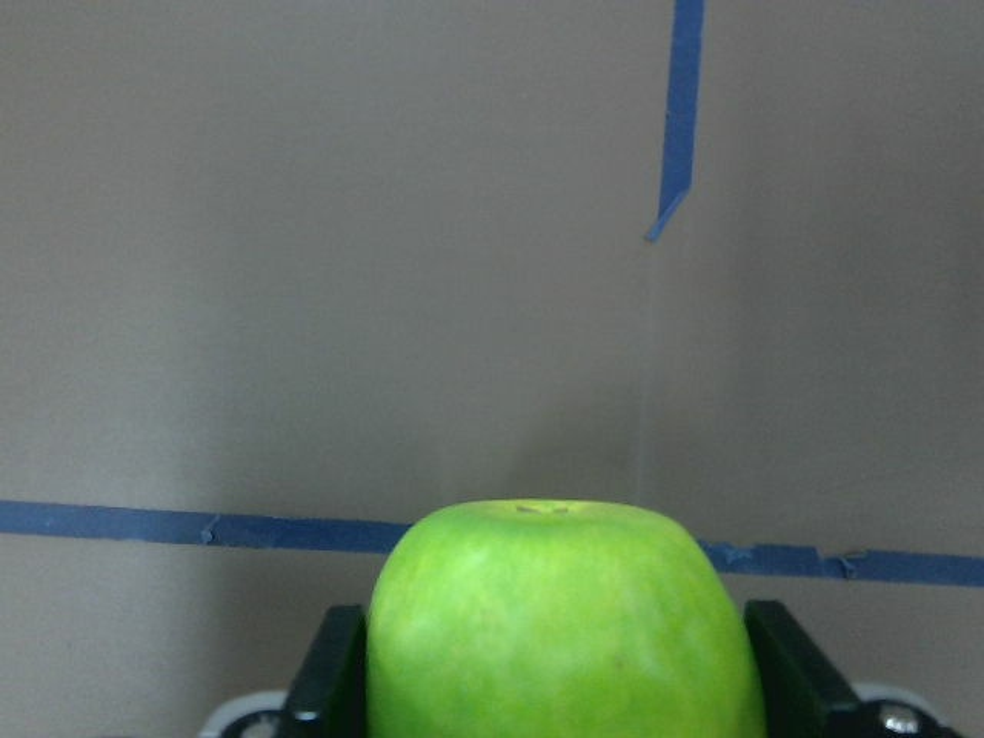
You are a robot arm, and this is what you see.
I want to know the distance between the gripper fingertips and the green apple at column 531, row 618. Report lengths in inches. 0.3 in
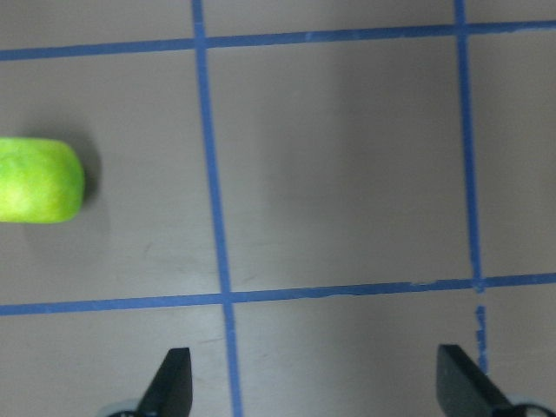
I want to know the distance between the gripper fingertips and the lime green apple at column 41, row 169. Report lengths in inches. 10.7 in
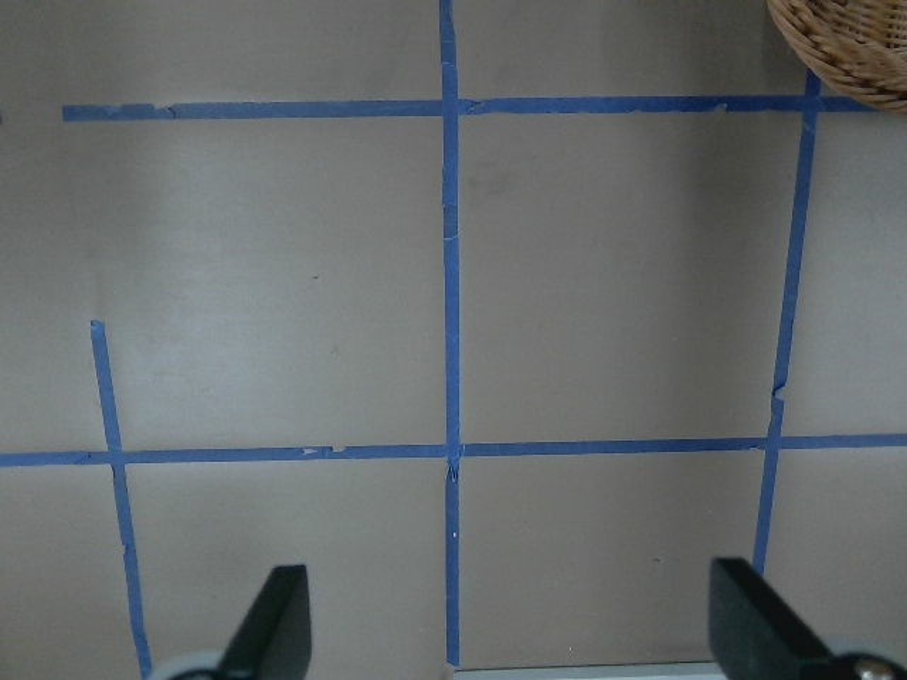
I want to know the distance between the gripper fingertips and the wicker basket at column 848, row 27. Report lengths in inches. 16.5 in
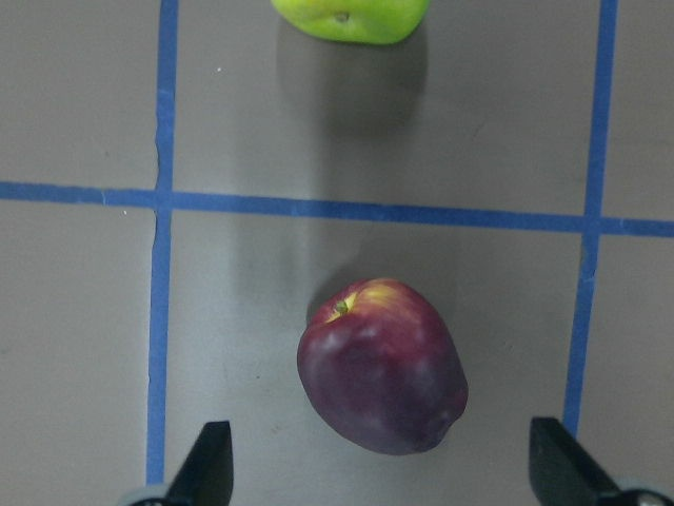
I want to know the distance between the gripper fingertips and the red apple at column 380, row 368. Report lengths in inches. 2.3 in
